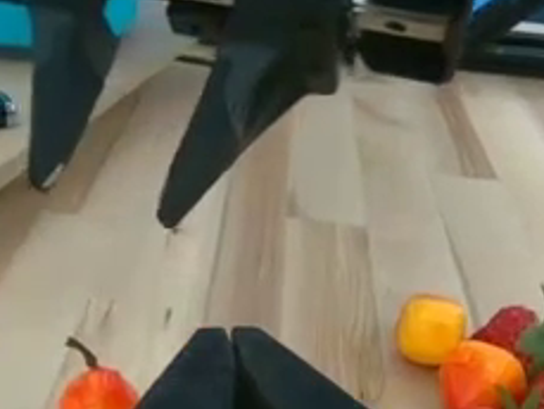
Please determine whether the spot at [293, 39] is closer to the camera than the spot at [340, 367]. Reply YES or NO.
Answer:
YES
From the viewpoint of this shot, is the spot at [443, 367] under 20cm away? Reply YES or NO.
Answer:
NO
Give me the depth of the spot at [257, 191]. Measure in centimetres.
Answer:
~45.7cm
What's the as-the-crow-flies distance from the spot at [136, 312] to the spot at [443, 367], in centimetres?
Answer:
~13.2cm
